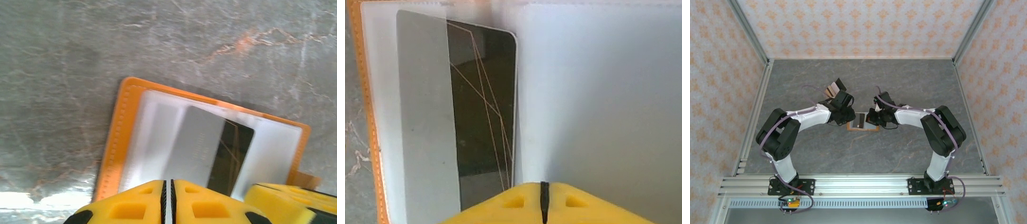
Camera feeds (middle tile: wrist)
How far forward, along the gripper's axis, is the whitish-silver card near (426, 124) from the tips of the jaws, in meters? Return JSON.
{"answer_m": 0.039}
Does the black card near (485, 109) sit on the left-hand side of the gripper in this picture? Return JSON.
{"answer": true}
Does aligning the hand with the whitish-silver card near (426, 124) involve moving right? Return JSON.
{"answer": false}
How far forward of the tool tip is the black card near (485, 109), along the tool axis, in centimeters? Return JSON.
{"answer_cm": 2.6}
